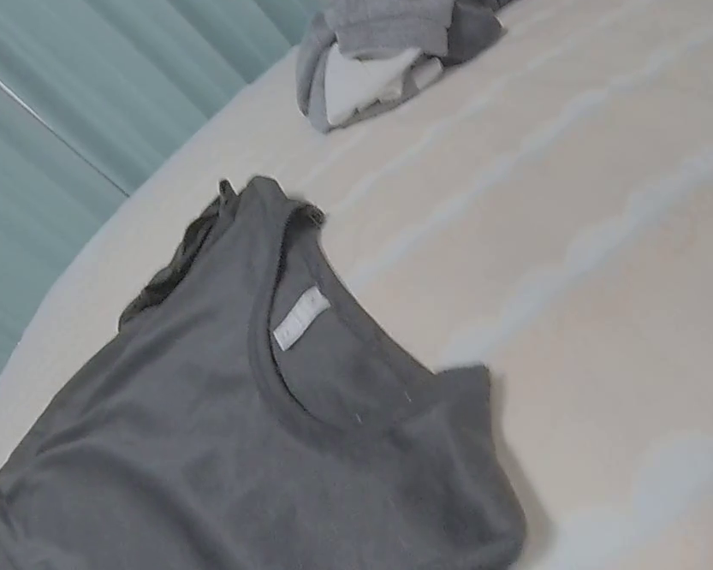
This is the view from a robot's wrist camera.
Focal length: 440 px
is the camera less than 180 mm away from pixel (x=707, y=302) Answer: yes
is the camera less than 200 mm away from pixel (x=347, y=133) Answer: no
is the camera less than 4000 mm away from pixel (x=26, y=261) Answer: yes
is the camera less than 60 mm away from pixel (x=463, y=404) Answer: no
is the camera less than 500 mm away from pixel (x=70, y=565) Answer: yes
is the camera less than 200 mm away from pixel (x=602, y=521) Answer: yes
